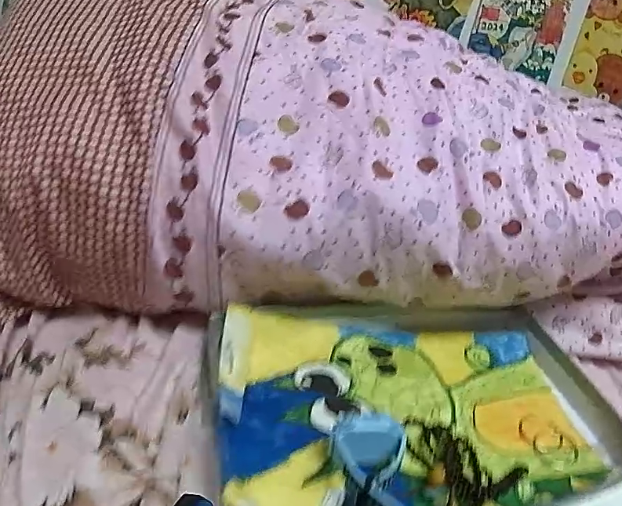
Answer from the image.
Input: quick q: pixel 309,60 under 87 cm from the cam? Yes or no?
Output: yes
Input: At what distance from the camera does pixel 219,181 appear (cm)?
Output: Close to 38.5 cm.
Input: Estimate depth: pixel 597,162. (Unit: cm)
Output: It's about 42.2 cm away.
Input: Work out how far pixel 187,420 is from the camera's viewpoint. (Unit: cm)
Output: It's about 34.2 cm away.
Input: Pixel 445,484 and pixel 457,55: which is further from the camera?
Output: That would be pixel 457,55.
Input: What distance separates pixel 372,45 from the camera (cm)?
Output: Approximately 47.1 cm.
